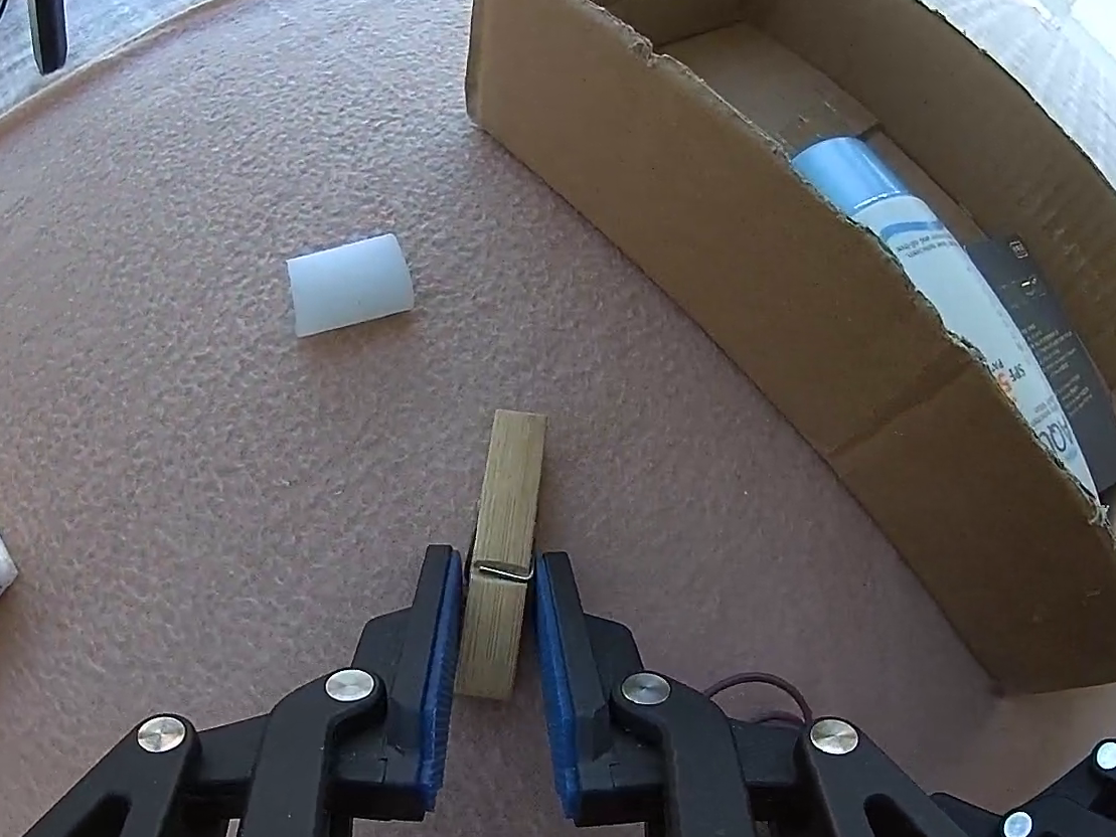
<question>How far away does the cardboard box @ (657, 59) sit from the point where this was shot? (Unit: centimeters)</question>
<answer>~10.9 cm</answer>
<question>Would you mind estimating how wide the wooden clothespin @ (506, 514) is? (Unit: centimeters)</question>
<answer>~1.3 cm</answer>
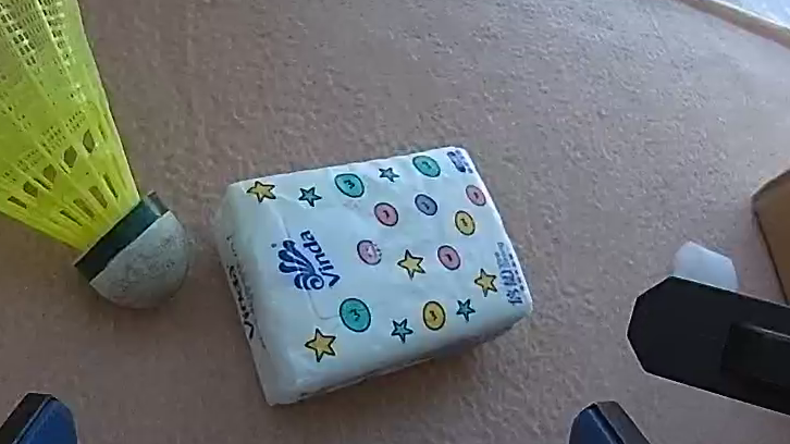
<question>How far away does the yellow shuttlecock @ (3, 111) sit from the point where this was shot? (Unit: centimeters)</question>
<answer>~13.4 cm</answer>
<question>Would you mind estimating how wide the patterned tissue pack @ (360, 268) is? (Unit: centimeters)</question>
<answer>~5.3 cm</answer>
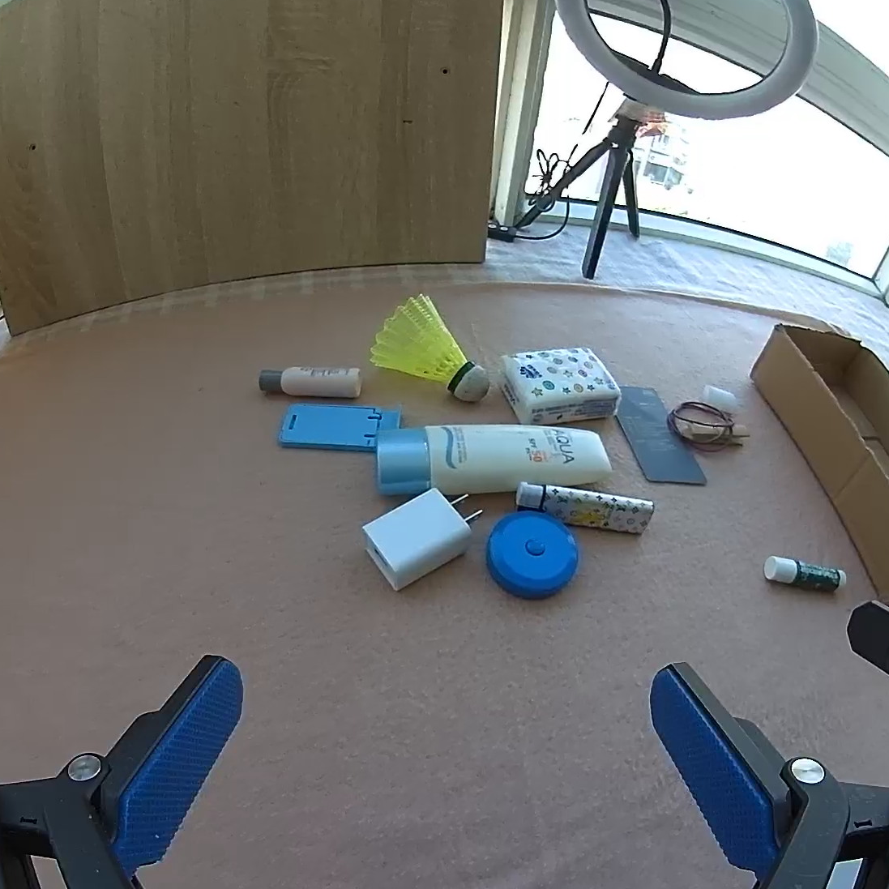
<question>How far away does the white charger @ (424, 534) sit from the point where this was shot? (Unit: centimeters)</question>
<answer>~25.2 cm</answer>
<question>Would you mind estimating how wide the white charger @ (424, 534) is? (Unit: centimeters)</question>
<answer>~5.0 cm</answer>
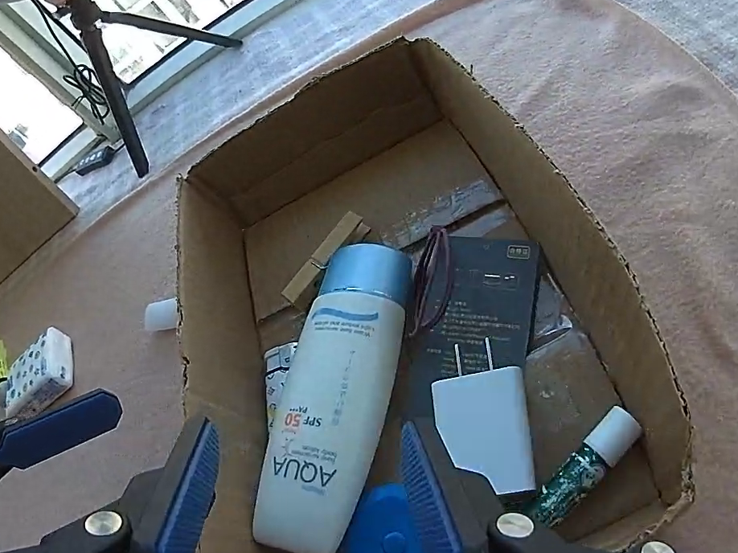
<question>How far away does the small white bottle @ (334, 405) sit from the point where this was shot? (Unit: centimeters)</question>
<answer>~19.7 cm</answer>
<question>Would you mind estimating how wide the small white bottle @ (334, 405) is? (Unit: centimeters)</question>
<answer>~4.5 cm</answer>
